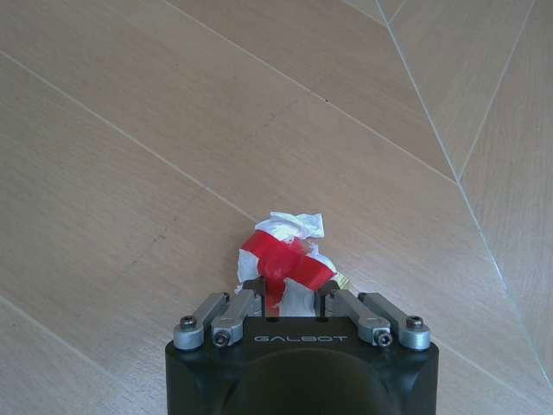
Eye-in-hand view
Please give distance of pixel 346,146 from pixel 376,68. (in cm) The vector from pixel 346,146 to pixel 376,68 has a length of 10.9cm.
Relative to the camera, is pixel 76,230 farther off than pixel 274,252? Yes
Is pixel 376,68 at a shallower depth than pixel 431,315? No
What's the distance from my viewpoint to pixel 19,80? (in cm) Measured from the camera, pixel 19,80 is 27.4cm away.
